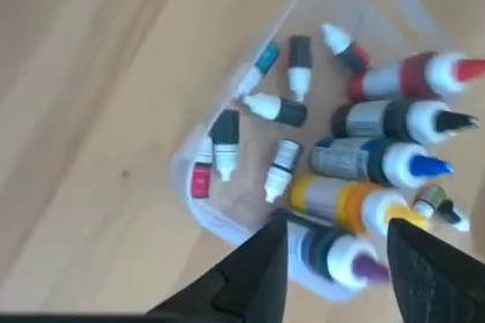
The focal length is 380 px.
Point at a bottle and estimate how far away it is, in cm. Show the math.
Position in the image: (385, 162)
Opposite edges: (378, 183), (384, 140)
Apparent span = √((384 − 378)² + (183 − 140)²) = 43 px
Actual span ≈ 2.9 cm
Depth = focal length × actual span ÷ apparent span = 380 × 2.9 ÷ 43 = 25.6 cm
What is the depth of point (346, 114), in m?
0.304
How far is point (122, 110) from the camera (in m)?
0.239
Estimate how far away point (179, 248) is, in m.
0.264
